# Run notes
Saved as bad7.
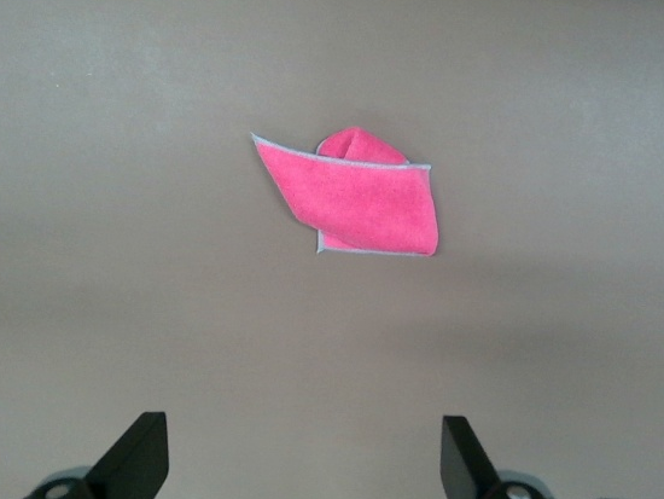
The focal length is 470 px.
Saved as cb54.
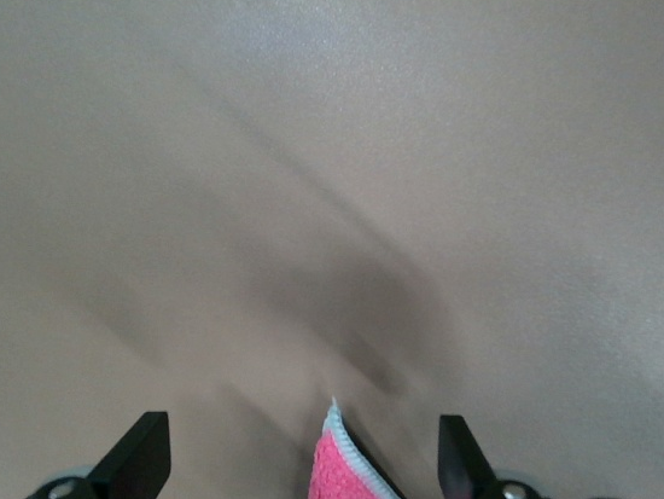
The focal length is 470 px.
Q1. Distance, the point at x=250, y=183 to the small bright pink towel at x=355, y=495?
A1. About 12.2 cm

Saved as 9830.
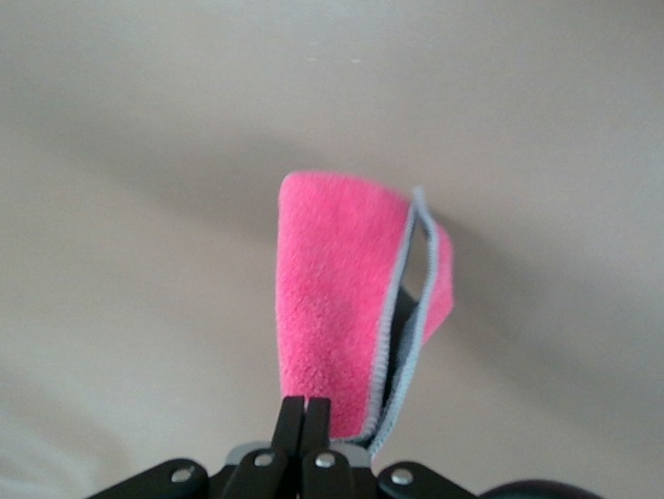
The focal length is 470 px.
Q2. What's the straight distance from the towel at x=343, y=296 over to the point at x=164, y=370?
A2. About 41.0 cm

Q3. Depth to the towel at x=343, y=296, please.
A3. About 21.7 cm

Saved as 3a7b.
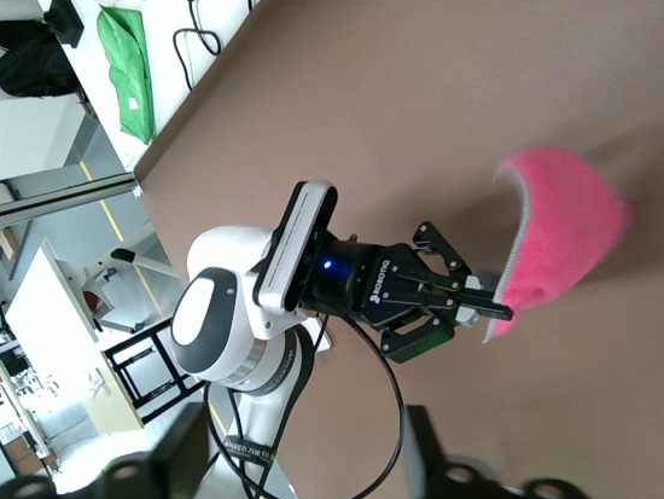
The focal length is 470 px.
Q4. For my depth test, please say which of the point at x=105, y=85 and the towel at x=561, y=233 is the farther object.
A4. The point at x=105, y=85

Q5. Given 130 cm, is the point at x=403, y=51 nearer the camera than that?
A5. Yes

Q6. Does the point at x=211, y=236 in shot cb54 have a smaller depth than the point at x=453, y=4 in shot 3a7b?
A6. Yes

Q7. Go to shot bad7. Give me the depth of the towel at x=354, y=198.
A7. About 51.4 cm

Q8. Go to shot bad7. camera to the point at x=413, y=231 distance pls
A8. About 53.3 cm

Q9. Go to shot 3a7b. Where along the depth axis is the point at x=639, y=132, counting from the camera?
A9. About 49.9 cm

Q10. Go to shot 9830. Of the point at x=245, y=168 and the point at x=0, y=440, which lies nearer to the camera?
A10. The point at x=245, y=168

